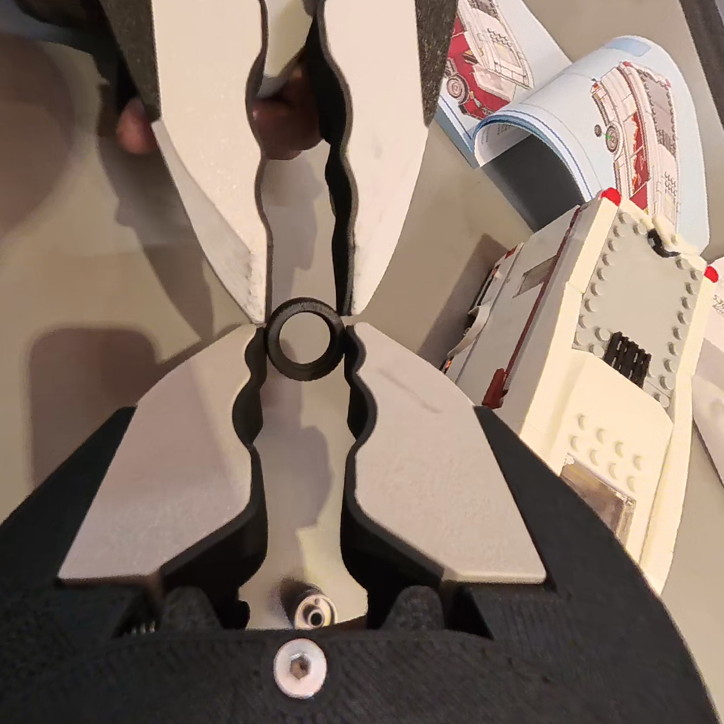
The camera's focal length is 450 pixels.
The surface at x=671, y=181 lies at a distance from the surface at x=647, y=401 of about 0.192 m.
Between the surface at x=587, y=225 and the surface at x=194, y=560, the one closer to the camera is the surface at x=194, y=560.
The camera is separated from the surface at x=395, y=175 by 0.123 m.
Of the two, the surface at x=647, y=401 and the surface at x=671, y=181, the one nearest the camera is the surface at x=647, y=401.
Relative to the camera, the surface at x=276, y=292 sits at a depth of 0.212 m.
